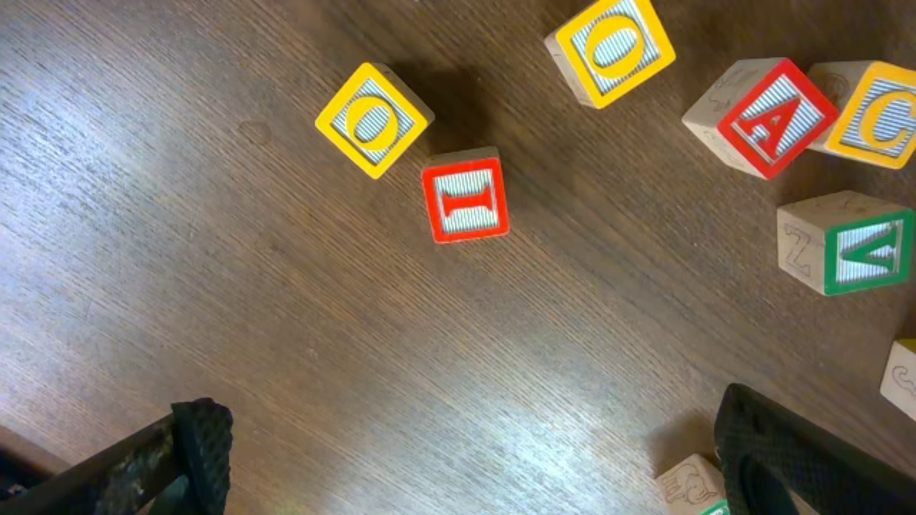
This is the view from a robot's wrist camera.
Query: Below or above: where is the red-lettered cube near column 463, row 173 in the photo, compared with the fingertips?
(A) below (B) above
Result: (B)
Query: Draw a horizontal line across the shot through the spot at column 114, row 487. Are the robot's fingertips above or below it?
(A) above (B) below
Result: (A)
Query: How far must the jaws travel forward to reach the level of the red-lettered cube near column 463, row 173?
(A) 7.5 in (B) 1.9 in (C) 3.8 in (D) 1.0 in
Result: (C)
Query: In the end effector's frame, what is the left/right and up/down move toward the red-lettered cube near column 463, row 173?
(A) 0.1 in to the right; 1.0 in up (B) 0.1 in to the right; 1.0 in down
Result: (A)
